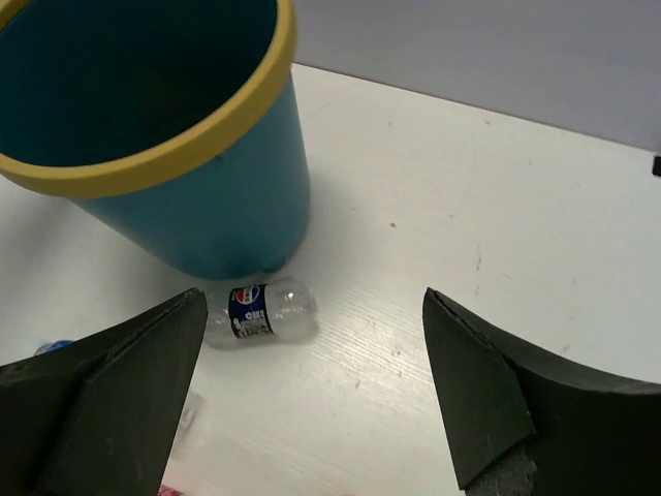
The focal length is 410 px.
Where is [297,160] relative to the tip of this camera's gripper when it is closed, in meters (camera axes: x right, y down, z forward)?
(-0.025, -0.106, 0.238)

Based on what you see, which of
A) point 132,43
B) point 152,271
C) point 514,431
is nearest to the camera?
point 514,431

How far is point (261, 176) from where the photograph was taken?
332 mm

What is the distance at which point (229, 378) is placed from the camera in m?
0.452

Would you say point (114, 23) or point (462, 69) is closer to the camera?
point (114, 23)

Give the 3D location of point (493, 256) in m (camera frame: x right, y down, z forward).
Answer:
(0.192, 0.003, 0.477)

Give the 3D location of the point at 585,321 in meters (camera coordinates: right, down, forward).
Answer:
(0.277, 0.074, 0.436)

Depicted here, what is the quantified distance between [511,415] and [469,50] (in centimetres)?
52.7

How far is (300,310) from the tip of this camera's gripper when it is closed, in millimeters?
285

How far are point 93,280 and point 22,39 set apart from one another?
0.290m

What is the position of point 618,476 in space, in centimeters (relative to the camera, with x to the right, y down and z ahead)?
(3.8, 3.0, 5.3)

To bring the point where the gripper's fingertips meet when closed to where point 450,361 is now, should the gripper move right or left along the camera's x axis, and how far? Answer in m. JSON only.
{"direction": "right", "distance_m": 0.041}

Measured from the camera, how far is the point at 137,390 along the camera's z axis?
0.323 ft

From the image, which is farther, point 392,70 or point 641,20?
point 392,70

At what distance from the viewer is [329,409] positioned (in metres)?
0.427

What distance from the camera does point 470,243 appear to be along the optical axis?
488 millimetres

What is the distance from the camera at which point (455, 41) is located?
0.497m

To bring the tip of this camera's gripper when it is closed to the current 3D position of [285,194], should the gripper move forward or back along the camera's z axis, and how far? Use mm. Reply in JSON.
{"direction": "forward", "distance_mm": 242}

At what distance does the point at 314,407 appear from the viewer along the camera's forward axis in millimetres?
430

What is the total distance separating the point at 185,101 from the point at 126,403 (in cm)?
44.5

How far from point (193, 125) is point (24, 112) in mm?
184

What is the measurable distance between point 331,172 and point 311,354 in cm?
24.5

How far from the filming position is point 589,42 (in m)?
0.434

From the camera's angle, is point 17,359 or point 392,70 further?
point 392,70

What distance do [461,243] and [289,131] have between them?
0.259m

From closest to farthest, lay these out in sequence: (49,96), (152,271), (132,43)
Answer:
(49,96), (132,43), (152,271)

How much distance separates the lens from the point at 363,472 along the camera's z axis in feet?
1.310
